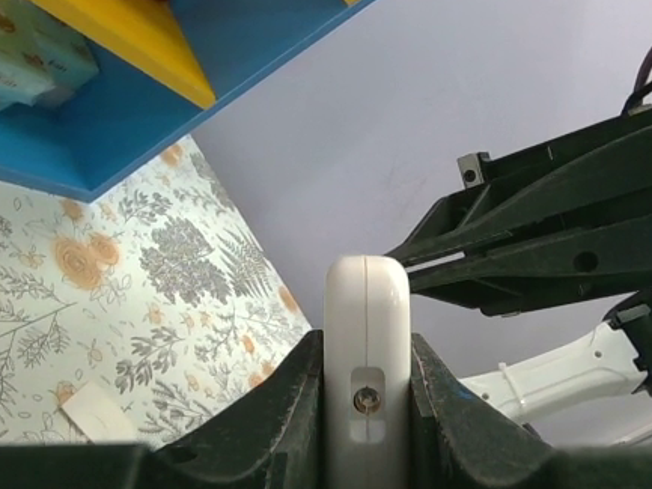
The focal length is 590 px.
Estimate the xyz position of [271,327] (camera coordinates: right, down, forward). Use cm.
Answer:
(-6.2, 9.6, 68.9)

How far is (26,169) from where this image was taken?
1.439ft

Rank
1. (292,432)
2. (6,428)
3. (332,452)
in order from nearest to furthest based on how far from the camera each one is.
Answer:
(292,432)
(332,452)
(6,428)

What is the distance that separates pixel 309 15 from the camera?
17.40 inches

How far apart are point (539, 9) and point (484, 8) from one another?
0.233ft

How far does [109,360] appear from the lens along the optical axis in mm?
417

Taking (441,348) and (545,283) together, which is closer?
(545,283)

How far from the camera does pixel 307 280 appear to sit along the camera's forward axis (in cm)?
85.5

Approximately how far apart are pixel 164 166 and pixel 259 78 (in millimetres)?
262

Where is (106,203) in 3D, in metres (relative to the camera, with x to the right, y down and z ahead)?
(-0.191, -0.035, 0.532)

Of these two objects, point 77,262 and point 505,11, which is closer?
point 77,262

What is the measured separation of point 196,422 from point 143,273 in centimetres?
13.9

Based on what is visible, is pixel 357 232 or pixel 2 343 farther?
pixel 357 232

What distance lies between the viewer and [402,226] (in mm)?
819

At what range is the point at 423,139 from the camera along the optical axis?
0.799 m

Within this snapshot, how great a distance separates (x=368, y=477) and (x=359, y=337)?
0.083 ft

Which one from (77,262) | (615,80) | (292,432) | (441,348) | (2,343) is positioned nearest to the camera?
(292,432)

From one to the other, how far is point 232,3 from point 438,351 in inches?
21.92

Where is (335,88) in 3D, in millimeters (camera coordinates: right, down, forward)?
(14, -212, 815)

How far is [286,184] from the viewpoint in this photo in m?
0.845

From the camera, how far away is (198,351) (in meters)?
0.524

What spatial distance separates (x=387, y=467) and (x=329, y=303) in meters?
0.032

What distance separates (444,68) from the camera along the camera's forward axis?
783mm
